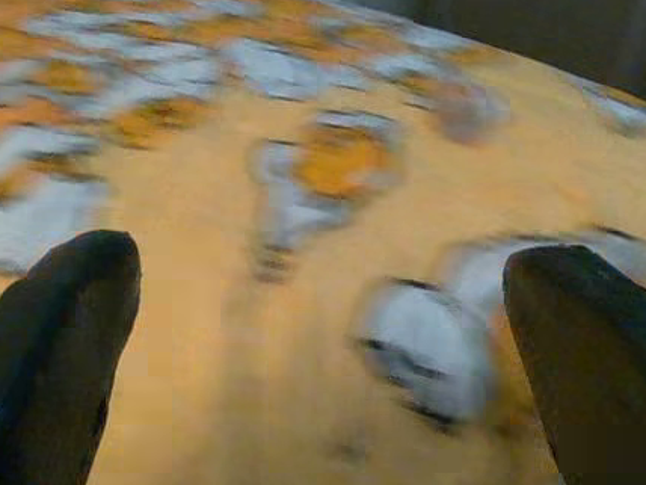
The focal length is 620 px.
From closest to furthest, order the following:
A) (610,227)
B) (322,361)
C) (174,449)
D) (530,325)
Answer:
(530,325) → (174,449) → (322,361) → (610,227)

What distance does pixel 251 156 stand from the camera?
1.793 feet

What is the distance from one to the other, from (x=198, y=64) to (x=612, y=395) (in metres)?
0.771

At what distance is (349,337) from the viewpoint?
40.0cm

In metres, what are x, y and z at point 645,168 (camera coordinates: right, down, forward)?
(0.324, -0.076, 0.642)

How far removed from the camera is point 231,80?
72.2 cm

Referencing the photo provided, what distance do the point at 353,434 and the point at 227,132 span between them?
1.062 feet

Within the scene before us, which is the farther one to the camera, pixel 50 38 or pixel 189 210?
pixel 50 38

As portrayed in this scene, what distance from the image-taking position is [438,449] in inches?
16.53

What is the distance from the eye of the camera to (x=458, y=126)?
0.646 metres

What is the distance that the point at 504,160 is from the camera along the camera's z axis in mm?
608

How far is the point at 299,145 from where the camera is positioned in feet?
1.881

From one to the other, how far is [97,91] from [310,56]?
297 mm

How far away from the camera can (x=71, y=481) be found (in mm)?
75

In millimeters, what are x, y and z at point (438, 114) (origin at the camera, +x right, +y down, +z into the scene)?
(123, -137, 662)

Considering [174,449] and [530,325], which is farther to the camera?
[174,449]

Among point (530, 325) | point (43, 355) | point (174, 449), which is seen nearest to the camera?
point (43, 355)

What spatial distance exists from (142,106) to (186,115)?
0.058 meters

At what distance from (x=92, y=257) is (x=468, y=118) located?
0.625 metres

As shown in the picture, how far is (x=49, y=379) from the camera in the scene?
0.216 ft

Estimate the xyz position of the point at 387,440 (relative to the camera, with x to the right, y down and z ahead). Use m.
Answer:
(0.040, 0.124, 0.400)

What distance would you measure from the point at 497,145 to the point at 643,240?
0.158m

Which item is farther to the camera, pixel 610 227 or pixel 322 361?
pixel 610 227
